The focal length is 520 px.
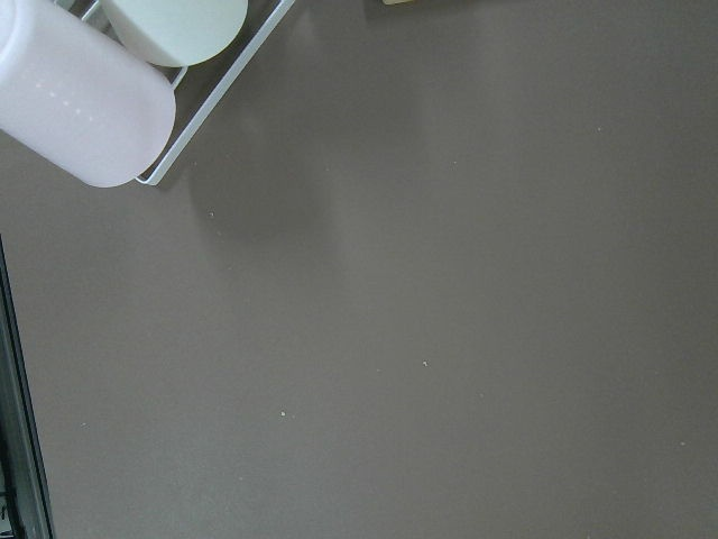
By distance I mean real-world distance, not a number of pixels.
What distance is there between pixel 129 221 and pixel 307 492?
0.789 feet

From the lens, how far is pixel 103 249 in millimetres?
388

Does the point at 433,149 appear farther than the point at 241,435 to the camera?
No

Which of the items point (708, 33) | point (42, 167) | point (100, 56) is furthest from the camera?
point (42, 167)

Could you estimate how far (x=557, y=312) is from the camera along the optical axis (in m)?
0.37

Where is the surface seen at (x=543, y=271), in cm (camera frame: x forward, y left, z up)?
(36.7, -12.9, 0.1)

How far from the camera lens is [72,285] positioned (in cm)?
39.2

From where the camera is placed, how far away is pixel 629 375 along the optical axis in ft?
1.21

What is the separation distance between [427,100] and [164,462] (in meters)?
0.33

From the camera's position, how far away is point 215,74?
37.1cm

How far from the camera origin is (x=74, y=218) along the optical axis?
1.273ft

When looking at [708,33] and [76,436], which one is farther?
[76,436]

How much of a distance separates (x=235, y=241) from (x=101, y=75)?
0.15 m

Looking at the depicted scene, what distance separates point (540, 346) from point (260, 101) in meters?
0.26

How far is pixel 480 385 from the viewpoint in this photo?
375 millimetres

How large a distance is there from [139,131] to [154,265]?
139 mm

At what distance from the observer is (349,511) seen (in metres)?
0.39

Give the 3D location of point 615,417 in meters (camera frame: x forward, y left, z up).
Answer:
(0.370, -0.182, -0.103)

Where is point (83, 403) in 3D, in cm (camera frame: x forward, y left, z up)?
(39.7, 21.0, -10.0)

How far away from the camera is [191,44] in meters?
0.28

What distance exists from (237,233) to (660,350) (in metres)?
0.31

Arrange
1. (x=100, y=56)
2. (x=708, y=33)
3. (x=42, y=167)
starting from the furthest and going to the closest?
(x=42, y=167), (x=708, y=33), (x=100, y=56)
